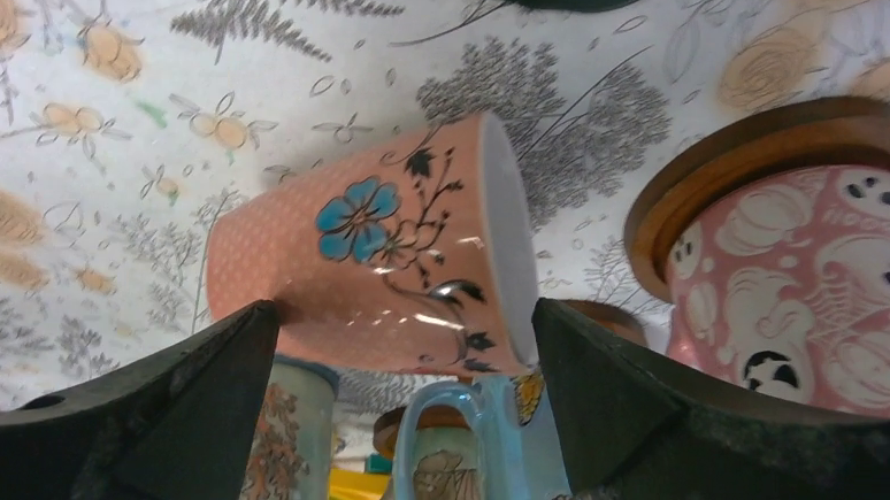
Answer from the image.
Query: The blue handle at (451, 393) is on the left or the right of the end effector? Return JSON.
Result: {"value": "right"}
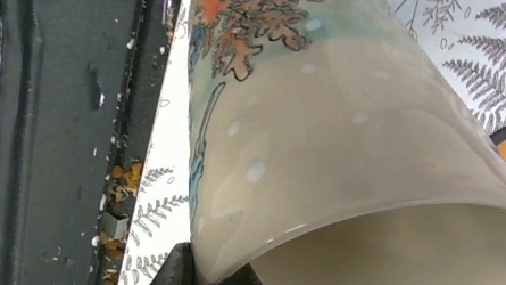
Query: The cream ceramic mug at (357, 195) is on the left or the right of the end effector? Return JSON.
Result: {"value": "right"}
